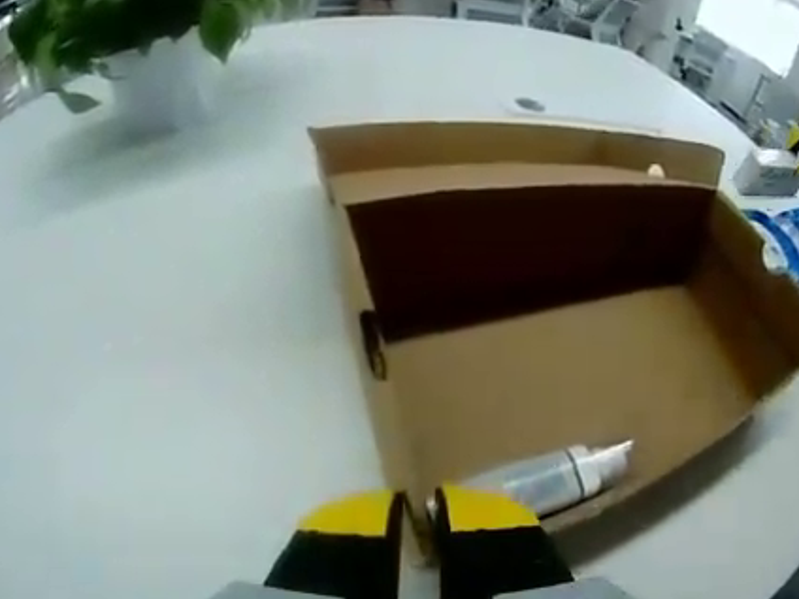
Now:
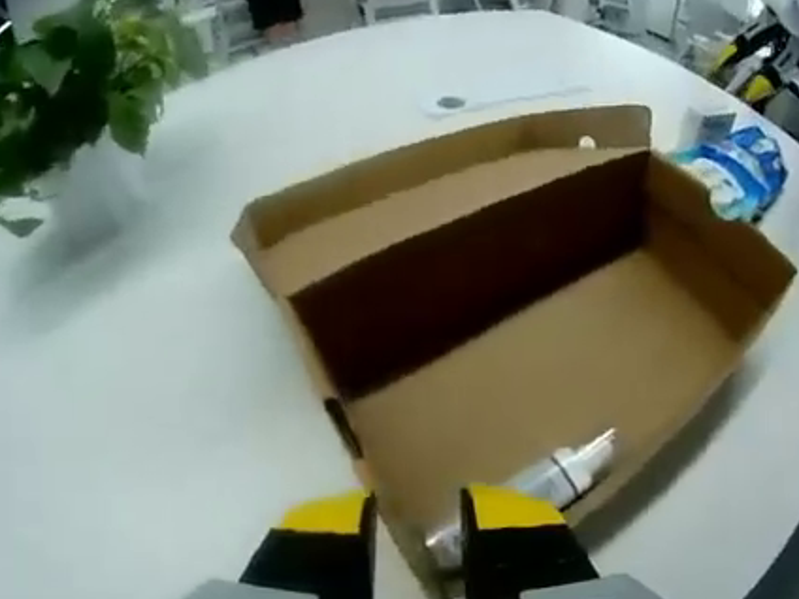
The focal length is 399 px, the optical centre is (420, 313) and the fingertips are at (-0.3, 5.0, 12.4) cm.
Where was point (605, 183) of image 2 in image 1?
[670, 206]
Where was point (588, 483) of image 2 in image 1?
[596, 487]
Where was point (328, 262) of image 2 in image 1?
[394, 190]
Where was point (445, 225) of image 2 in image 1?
[519, 188]
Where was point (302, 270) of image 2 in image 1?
[365, 190]
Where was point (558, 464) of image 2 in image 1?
[572, 461]
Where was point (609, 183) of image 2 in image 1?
[673, 207]
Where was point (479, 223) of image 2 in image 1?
[549, 199]
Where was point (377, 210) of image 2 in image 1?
[445, 169]
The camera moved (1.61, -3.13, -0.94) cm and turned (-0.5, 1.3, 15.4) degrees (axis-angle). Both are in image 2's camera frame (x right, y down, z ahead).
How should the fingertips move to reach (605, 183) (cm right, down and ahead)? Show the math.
In image 1: (670, 206)
Lens distortion: too large to triangulate
Estimated depth ≈ 25.6 cm
Right of the camera ≈ 13.4 cm
Down from the camera ≈ -9.4 cm
Offset = (right, down, depth) - fingertips = (13.4, -9.4, 25.6) - (-0.3, 5.0, 12.4) = (13.7, -14.4, 13.2) cm
Between the fingers? no
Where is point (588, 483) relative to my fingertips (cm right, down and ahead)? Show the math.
In image 1: (596, 487)
Lens distortion: too large to triangulate
Estimated depth ≈ 18.1 cm
Right of the camera ≈ 8.8 cm
Down from the camera ≈ 8.9 cm
Offset = (right, down, depth) - fingertips = (8.8, 8.9, 18.1) - (-0.3, 5.0, 12.4) = (9.1, 3.9, 5.7) cm
Between the fingers? no
